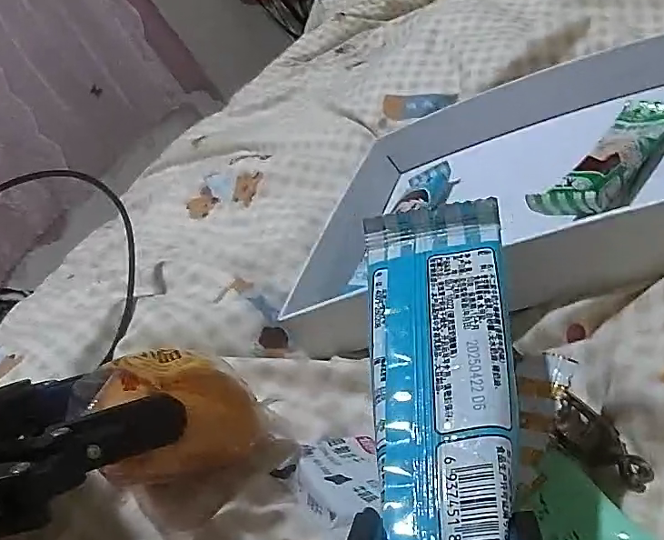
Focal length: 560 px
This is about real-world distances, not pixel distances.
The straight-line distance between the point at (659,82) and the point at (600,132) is 6 cm.
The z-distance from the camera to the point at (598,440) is 16 cm.
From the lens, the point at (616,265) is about 21 cm away.
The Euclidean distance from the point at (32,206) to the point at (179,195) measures 122 cm.
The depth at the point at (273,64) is 85 cm.
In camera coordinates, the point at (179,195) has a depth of 51 cm.
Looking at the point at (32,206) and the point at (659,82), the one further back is the point at (32,206).
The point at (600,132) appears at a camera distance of 32 cm.
